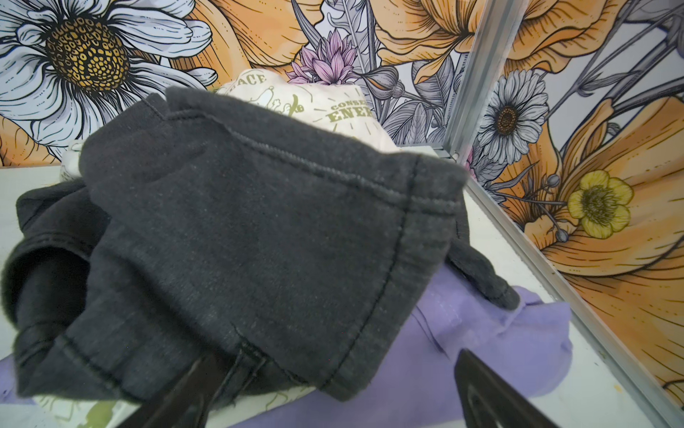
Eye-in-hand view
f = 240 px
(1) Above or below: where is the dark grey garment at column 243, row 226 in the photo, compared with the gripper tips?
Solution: above
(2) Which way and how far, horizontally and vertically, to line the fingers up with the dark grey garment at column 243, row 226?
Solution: left: 39 millimeters / up: 41 millimeters
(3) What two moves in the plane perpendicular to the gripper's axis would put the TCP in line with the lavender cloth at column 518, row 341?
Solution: right: 122 millimeters / down: 45 millimeters
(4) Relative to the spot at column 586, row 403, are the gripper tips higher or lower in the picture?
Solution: higher
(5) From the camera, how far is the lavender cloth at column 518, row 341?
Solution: 157 millimeters
